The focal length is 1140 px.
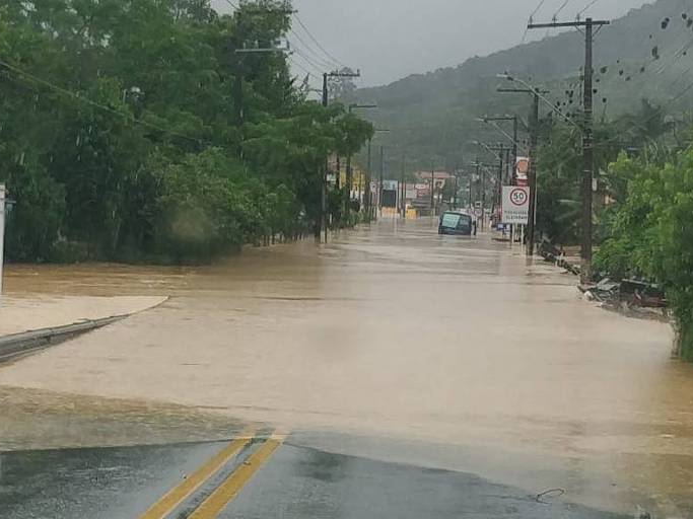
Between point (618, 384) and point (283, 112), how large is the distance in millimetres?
49425

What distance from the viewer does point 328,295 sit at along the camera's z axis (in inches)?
1123

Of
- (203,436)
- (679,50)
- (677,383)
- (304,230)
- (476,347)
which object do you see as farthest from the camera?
(304,230)

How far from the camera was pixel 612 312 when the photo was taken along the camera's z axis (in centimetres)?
2571

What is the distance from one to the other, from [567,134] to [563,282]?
24.2 m

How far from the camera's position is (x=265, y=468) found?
8.75 m

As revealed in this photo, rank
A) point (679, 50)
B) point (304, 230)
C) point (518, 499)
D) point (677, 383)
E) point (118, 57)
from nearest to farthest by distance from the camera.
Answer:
point (518, 499)
point (677, 383)
point (679, 50)
point (118, 57)
point (304, 230)

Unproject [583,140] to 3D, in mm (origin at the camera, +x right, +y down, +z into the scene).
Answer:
(7239, -3635, 34684)

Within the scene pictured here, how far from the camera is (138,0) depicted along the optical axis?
50.0 metres

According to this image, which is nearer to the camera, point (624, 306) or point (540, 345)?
point (540, 345)

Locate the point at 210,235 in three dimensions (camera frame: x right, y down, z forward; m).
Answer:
(-4.88, -0.86, 40.98)

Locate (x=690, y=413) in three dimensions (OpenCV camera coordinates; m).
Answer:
(3.80, 1.70, 12.57)

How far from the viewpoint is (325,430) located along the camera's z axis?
10.8m

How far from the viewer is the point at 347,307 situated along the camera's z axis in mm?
25220

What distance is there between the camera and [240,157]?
53.5 m

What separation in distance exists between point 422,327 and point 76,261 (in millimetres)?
22088

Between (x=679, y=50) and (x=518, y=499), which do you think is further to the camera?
(x=679, y=50)

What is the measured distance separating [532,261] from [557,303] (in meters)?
23.1

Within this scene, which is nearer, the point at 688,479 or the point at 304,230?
the point at 688,479

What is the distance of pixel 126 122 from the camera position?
41013mm

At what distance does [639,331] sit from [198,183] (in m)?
23.5

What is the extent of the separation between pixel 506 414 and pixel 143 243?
31508mm

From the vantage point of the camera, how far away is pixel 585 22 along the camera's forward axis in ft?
120
